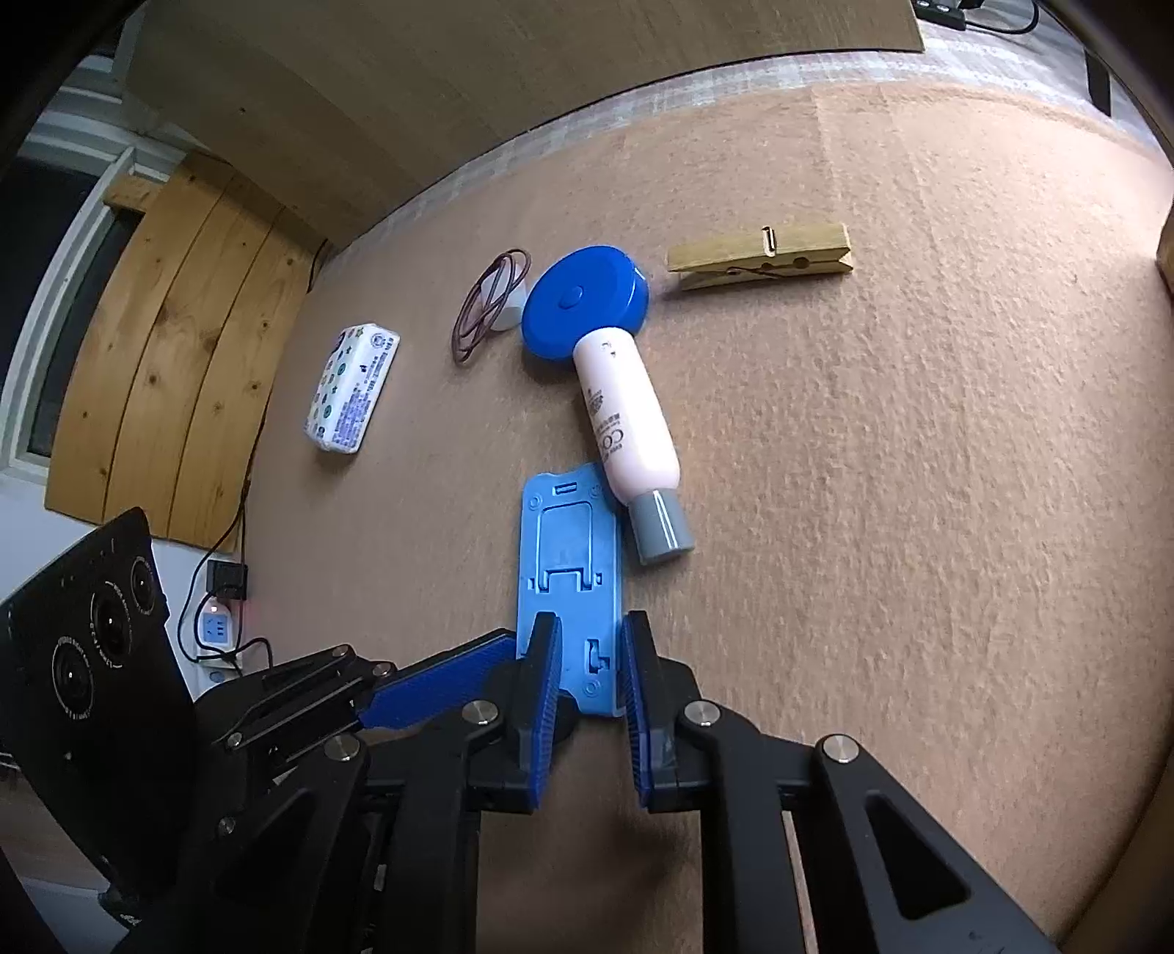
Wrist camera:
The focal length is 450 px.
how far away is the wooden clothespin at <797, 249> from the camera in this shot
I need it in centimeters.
10.7 centimeters

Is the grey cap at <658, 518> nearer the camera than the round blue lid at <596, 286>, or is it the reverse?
The grey cap

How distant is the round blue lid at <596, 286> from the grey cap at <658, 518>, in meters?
0.086 meters

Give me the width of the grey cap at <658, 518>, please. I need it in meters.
0.014 meters

